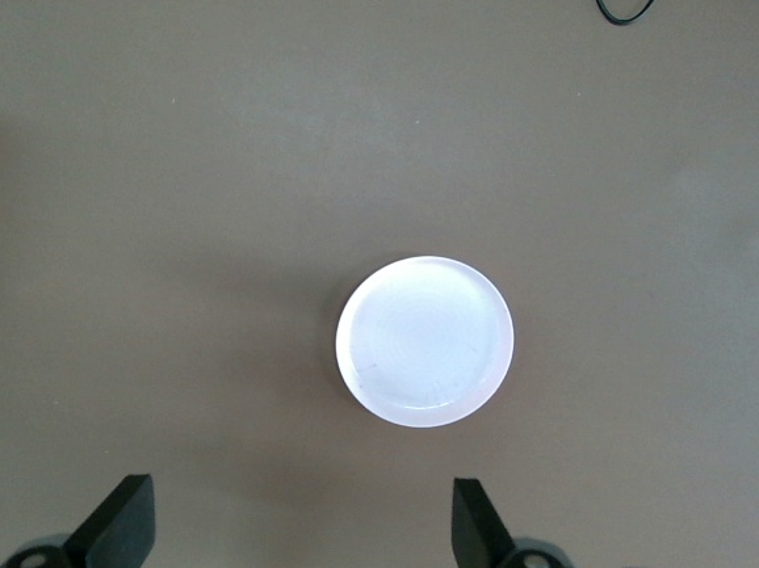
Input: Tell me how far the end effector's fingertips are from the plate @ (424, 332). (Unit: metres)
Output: 0.39 metres
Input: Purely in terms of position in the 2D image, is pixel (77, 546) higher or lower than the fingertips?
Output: lower
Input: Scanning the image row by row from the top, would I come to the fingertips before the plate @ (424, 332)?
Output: no
